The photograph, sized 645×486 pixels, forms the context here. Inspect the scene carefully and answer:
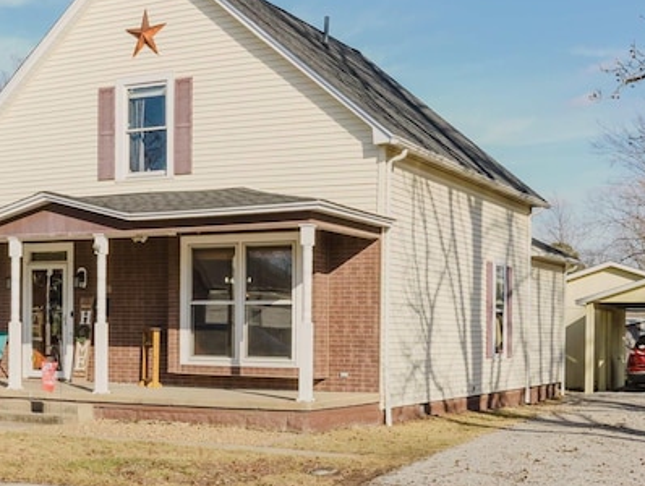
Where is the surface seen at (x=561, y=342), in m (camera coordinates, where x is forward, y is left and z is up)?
(26.75, -6.15, -2.57)

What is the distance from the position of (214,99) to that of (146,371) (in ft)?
16.5

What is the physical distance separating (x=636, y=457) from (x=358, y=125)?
22.8 ft

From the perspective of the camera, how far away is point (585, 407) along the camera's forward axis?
21.8m

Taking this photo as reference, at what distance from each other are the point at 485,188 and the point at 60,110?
8.67 metres

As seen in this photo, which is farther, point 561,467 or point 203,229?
point 203,229

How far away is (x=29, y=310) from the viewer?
65.1 ft

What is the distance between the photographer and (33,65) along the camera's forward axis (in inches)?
787

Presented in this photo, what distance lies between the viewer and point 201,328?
17635 millimetres

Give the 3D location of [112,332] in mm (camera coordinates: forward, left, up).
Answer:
(18853, 3884, -1661)

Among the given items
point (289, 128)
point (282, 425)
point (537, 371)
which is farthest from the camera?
point (537, 371)

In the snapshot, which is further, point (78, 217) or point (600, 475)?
point (78, 217)

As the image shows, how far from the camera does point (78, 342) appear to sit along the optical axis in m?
19.3

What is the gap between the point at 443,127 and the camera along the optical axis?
79.1ft

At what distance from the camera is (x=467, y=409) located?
20311 mm

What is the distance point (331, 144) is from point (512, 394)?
8425 mm

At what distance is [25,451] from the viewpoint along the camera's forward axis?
42.2 feet

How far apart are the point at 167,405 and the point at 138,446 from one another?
2448mm

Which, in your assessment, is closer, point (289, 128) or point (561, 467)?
point (561, 467)

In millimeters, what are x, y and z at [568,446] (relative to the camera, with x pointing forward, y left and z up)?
(14534, -3447, -2860)

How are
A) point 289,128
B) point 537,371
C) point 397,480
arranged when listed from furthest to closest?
point 537,371 → point 289,128 → point 397,480

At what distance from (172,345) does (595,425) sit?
24.1ft

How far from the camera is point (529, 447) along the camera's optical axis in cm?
1432
